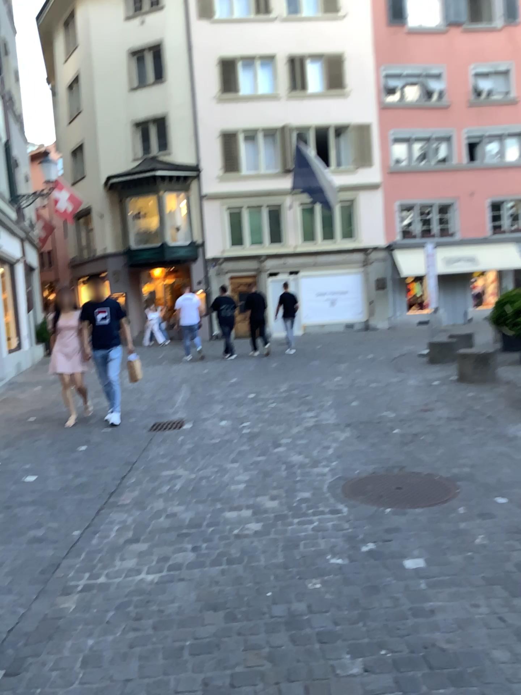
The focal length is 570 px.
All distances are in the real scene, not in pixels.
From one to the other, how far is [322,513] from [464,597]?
1.12 m

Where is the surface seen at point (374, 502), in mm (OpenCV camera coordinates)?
(691, 973, 3449)

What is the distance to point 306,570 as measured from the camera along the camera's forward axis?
2.66 metres

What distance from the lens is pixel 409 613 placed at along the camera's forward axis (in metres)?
2.24

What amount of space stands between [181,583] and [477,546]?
1428 mm

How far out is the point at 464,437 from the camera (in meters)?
4.61

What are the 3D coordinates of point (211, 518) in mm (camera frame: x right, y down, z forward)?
(-284, 1063, 3422)

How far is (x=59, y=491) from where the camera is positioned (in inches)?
163

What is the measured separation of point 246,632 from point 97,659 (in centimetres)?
56

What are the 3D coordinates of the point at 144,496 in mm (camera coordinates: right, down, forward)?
(-789, 1072, 3928)

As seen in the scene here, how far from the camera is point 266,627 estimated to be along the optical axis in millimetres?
2242

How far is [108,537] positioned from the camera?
327cm

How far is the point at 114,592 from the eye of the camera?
2.64 metres

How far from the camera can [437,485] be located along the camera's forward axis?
363 cm

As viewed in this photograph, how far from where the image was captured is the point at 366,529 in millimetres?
3066
